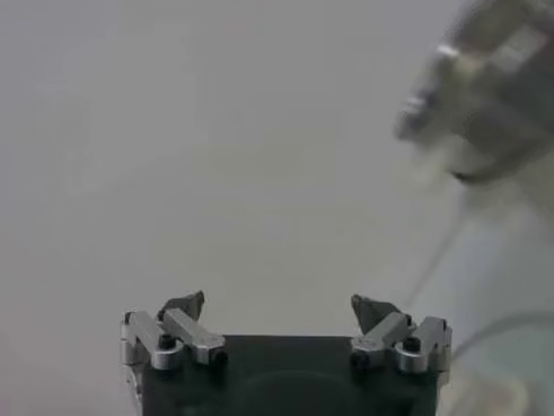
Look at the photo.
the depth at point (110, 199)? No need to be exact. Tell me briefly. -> About 0.54 meters from the camera.
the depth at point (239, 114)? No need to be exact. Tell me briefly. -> About 0.54 meters from the camera.
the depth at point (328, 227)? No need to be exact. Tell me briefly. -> About 0.55 meters from the camera.
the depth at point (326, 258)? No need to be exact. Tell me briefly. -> About 0.55 meters from the camera.
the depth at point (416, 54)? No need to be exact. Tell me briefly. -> About 0.53 meters from the camera.
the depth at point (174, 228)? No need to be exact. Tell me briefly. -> About 0.55 meters from the camera.
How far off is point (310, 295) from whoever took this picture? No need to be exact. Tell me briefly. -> I'd say 0.56 meters.
